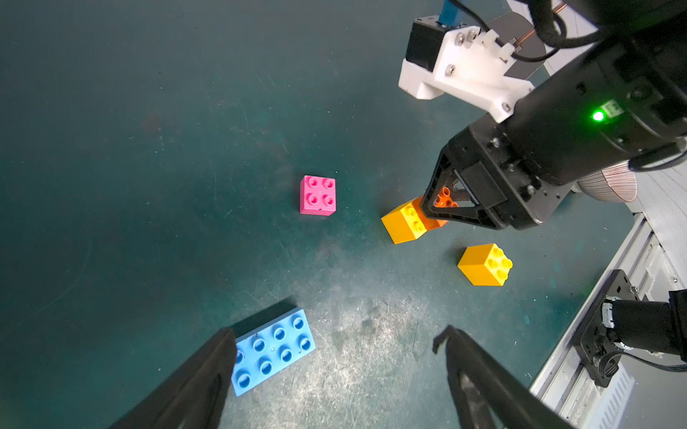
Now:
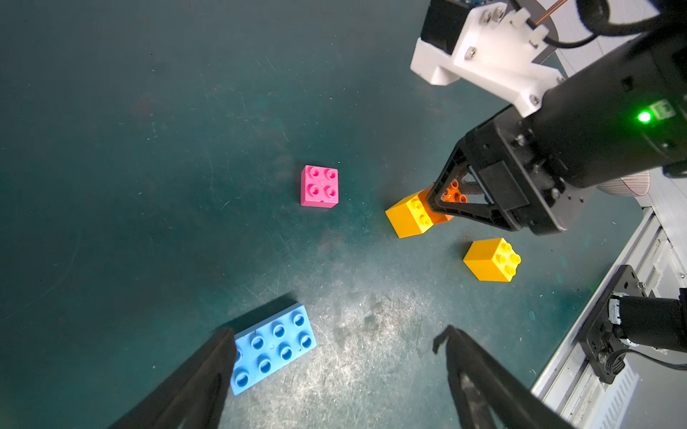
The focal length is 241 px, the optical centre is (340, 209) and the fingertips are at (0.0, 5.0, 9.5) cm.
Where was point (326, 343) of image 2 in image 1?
[325, 347]
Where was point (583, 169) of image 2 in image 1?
[555, 167]
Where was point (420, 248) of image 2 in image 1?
[416, 254]
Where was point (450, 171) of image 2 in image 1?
[438, 176]
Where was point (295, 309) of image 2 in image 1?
[295, 313]
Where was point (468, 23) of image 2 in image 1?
[445, 44]
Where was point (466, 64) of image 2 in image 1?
[446, 79]
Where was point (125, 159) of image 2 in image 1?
[133, 171]
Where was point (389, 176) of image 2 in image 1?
[384, 185]
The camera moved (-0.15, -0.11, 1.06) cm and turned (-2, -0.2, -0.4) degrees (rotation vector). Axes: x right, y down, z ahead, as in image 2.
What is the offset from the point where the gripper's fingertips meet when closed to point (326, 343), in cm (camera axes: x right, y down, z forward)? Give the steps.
In image 1: (325, 347)
Lens distortion: small
Corrected for the turn = (325, 347) rotated by (2, 0.2, 0.4) degrees = (325, 336)
Disparity in y = 336 - 343 = -7 px, too small to triangulate
Depth ≈ 20.6 cm
Right of the camera ≈ -1.2 cm
Down from the camera ≈ 10.8 cm
Offset = (right, down, depth) - fingertips = (-1.2, 10.8, 20.6) - (0.0, 5.0, 9.5) = (-1.2, 5.8, 11.1) cm
If I closed now, would that point be between the fingertips? no
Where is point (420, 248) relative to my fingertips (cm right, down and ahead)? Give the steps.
In image 1: (416, 254)
Lens distortion: small
Corrected for the turn = (416, 254) rotated by (2, 0.2, 0.4) degrees = (416, 246)
Disparity in x = 416 - 420 = -4 px, too small to triangulate
Depth ≈ 26.3 cm
Right of the camera ≈ 8.8 cm
Down from the camera ≈ 4.0 cm
Offset = (right, down, depth) - fingertips = (8.8, 4.0, 26.3) - (0.0, 5.0, 9.5) = (8.8, -1.0, 16.8) cm
If I closed now, would that point be between the fingertips? no
